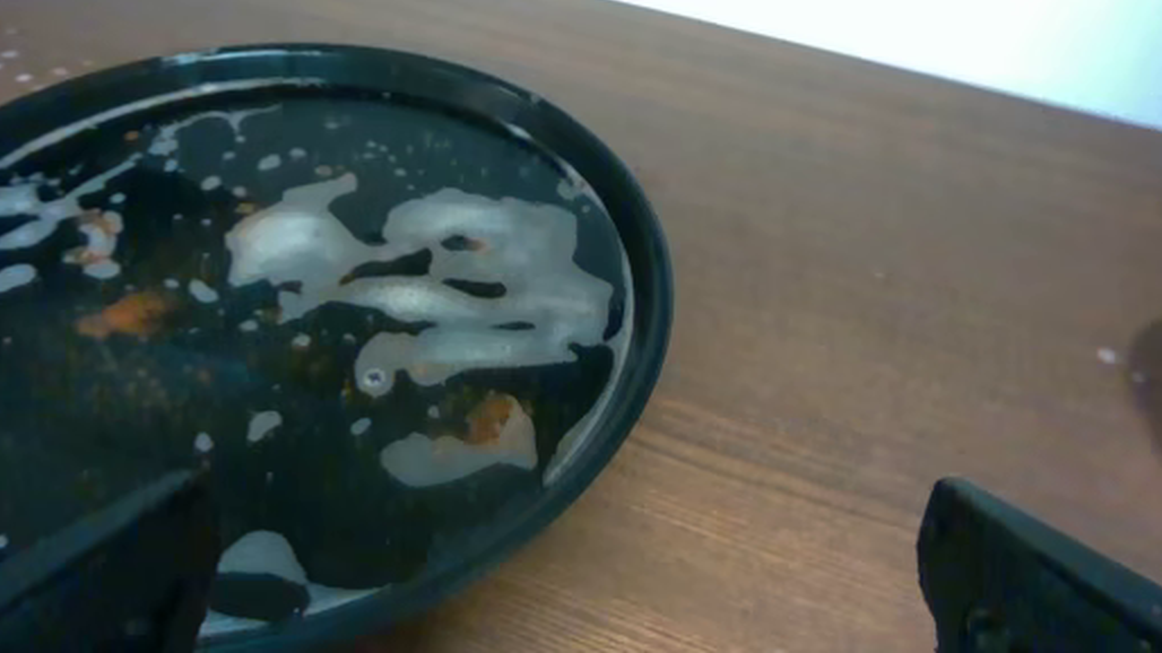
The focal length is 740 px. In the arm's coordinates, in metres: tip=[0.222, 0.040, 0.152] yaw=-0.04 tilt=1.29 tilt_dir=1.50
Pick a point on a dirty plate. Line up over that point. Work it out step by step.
Dirty plate: pixel (272, 265)
Going straight down, the gripper lands: below the picture
Error right in the picture ≈ -0.121 m
Error up in the picture ≈ 0.202 m
Picture right, in the arm's axes = (cos(yaw), sin(yaw)) = (cos(-0.04), sin(-0.04)) = (0.999, -0.040)
Picture up, in the arm's axes = (-sin(yaw), cos(yaw)) = (0.040, 0.999)
Move = error right · picture right + error up · picture up = -0.121 · (0.999, -0.040) + 0.202 · (0.040, 0.999) = (-0.113, 0.207) m
Target = tip + move = (0.222, 0.040) + (-0.113, 0.207) = (0.109, 0.247) m
Distance to move = √((-0.113)² + 0.207²) = 0.236 m
Already lined up (within 0.02 m)? 0.236 ≥ 0.02, so no
